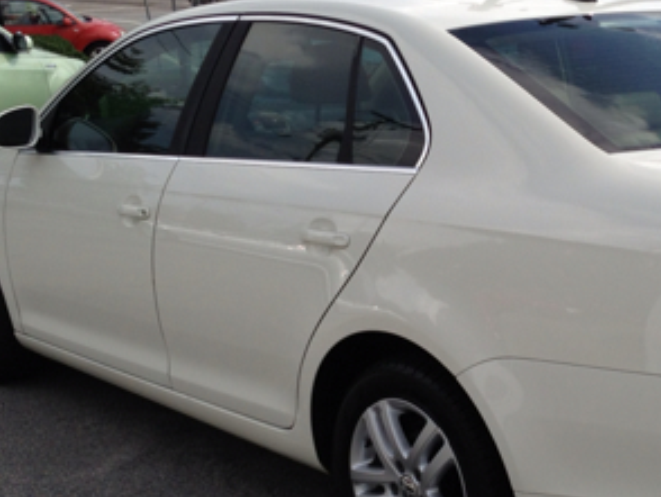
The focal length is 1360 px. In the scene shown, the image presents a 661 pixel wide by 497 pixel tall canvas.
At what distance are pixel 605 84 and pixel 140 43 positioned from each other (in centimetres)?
191

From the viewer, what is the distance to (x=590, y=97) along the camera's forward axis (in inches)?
140

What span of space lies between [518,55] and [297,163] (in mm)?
730

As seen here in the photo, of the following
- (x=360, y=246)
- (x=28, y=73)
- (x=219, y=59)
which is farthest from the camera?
(x=28, y=73)

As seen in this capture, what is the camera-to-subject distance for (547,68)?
3657mm

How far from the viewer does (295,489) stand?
4695mm

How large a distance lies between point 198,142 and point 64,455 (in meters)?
1.40

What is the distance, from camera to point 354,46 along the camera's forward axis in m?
3.98

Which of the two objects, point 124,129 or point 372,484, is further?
point 124,129

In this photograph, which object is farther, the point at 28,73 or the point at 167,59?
the point at 28,73

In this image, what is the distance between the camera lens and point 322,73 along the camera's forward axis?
406 centimetres

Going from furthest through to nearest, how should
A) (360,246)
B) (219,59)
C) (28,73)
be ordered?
(28,73) → (219,59) → (360,246)

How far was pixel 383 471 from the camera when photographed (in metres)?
3.69

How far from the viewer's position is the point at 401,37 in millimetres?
3812

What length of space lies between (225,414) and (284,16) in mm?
1250

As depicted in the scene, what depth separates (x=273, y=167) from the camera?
13.3 feet

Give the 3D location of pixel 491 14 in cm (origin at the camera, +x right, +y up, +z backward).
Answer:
(46, 68, -393)

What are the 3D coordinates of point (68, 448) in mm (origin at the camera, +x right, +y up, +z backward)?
(-969, -745, -5170)

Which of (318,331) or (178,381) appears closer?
(318,331)

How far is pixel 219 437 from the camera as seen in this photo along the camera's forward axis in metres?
5.25

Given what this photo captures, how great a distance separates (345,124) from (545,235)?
3.04 ft

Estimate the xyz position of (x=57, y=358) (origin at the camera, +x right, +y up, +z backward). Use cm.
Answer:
(-103, -42, -526)

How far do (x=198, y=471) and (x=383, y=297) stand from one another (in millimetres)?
1626
